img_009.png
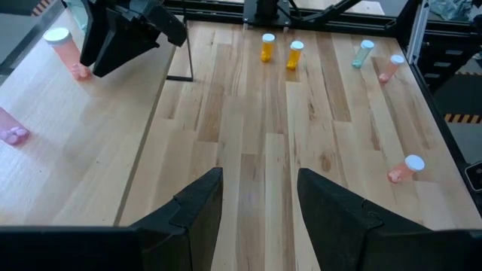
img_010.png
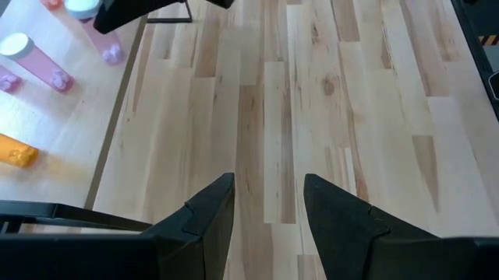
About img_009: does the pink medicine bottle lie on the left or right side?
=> left
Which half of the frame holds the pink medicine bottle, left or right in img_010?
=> left
